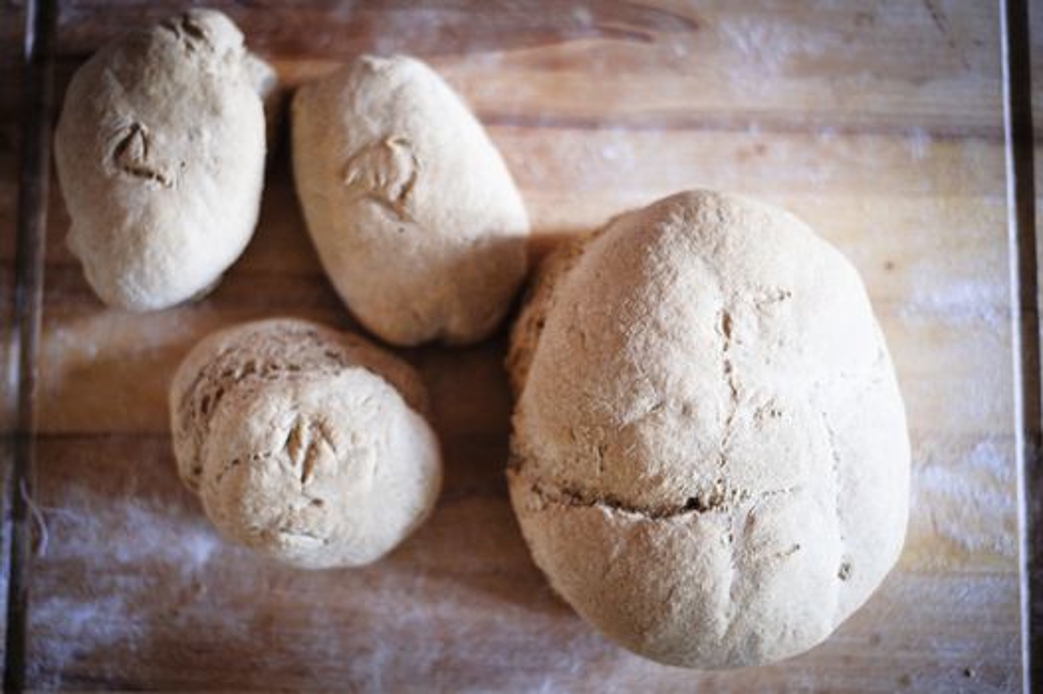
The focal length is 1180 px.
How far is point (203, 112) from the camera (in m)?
0.536
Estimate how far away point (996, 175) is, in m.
0.599
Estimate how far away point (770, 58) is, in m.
0.597
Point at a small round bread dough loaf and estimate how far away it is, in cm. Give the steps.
Pixel: (706, 435)
Edges: (671, 197), (746, 665)
Apparent span = sqrt((746 - 671)^2 + (665 - 197)^2) = 474 px
Actual span ≈ 19.5 cm
Depth = focal length * actual span / apparent span = 1180 * 19.5 / 474 = 48.5 cm
